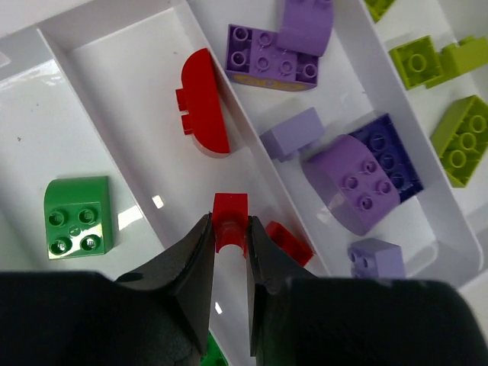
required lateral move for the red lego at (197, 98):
Left.
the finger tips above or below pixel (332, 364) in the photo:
Above.
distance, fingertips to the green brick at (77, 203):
95 mm.
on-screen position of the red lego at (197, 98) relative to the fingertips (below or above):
Above.
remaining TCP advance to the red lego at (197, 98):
67 mm.
